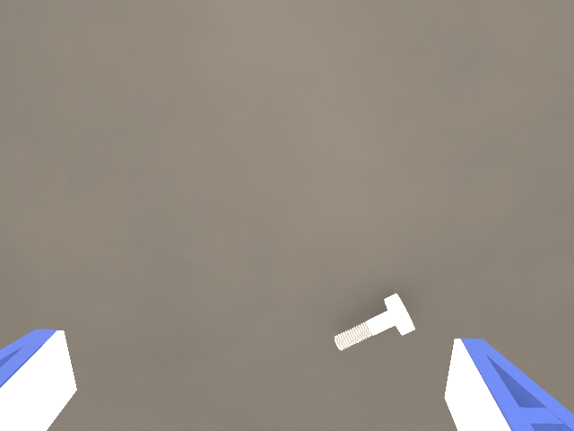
distance from camera to the bolt at [378, 324]:
144 mm
pixel [498, 0]-to-pixel [161, 336] depth gap:
48 mm
pixel [395, 185] observed depth:
134 mm
lens-to-pixel [526, 103] distance:
123 mm
